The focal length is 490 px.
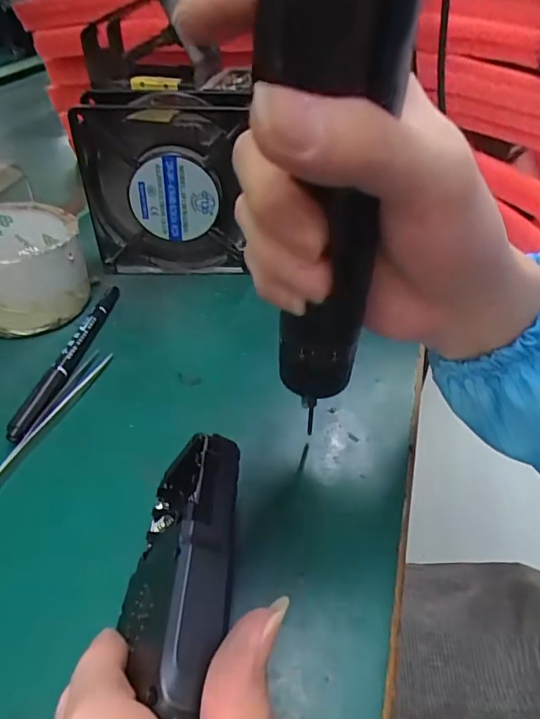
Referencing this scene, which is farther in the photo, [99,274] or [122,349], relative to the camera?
[99,274]

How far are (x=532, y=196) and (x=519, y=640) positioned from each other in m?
0.381

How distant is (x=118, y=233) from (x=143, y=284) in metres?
0.042

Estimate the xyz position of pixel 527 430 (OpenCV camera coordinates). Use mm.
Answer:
(114, 31, 216)

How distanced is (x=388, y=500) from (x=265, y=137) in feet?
0.801

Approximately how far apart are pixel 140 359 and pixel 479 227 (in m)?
0.216

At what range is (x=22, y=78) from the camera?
2.385 ft

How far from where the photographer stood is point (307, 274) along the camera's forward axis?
15.8cm

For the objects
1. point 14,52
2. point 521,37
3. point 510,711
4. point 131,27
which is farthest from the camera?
point 14,52

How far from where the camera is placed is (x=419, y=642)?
1.022 ft

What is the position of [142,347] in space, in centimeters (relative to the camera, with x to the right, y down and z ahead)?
(-8.3, -0.8, 31.7)

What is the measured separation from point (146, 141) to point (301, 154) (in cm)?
22.9

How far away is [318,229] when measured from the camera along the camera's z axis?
149 mm

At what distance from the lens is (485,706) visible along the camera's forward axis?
298 mm

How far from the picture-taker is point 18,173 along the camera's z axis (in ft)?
1.227

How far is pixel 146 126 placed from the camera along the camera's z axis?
31.1cm

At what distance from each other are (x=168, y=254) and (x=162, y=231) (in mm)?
36

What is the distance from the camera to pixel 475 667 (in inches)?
12.05

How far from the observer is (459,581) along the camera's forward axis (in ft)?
1.180

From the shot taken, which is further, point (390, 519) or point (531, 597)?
point (531, 597)

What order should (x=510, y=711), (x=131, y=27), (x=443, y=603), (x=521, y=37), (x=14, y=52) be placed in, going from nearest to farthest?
(x=510, y=711) → (x=443, y=603) → (x=521, y=37) → (x=131, y=27) → (x=14, y=52)

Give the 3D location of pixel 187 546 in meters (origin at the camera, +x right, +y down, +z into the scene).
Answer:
(-0.027, 0.061, 0.160)

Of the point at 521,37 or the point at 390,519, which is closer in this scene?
the point at 390,519
